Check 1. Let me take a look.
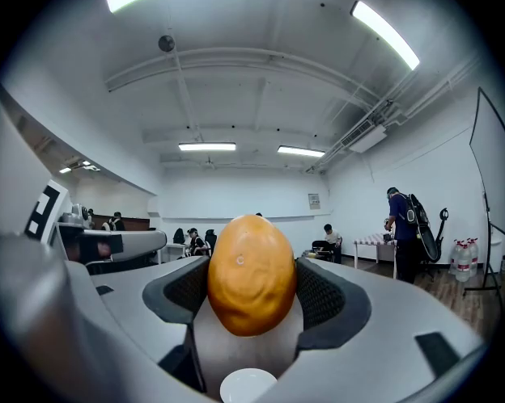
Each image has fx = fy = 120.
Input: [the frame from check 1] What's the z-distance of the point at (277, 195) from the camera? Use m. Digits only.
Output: 4.29
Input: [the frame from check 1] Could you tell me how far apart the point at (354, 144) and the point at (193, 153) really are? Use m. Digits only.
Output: 4.71
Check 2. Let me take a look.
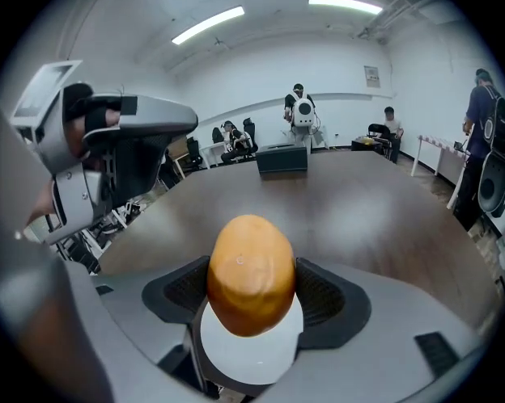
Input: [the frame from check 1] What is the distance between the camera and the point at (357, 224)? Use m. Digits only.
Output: 3.18
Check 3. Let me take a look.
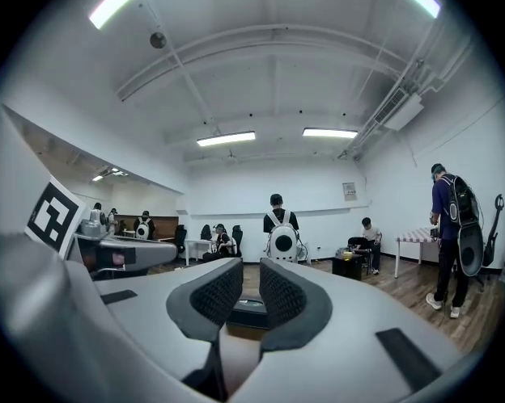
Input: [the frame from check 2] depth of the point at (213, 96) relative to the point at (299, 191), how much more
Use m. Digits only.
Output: 2.48
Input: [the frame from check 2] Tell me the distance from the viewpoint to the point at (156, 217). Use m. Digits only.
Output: 0.46
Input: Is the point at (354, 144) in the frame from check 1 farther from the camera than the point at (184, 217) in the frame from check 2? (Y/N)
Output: Y
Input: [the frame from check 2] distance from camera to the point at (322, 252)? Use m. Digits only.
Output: 0.21
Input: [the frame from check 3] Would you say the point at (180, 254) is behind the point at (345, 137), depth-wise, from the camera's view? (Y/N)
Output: Y
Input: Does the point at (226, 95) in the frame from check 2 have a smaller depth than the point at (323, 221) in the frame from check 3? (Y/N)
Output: Y
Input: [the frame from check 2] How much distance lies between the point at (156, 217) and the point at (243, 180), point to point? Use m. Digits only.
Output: 0.42
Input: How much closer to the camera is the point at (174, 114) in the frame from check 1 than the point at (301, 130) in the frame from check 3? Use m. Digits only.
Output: 0.75
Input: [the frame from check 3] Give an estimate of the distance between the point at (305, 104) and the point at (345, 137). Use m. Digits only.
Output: 1.70
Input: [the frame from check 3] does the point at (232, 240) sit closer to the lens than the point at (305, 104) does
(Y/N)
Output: N
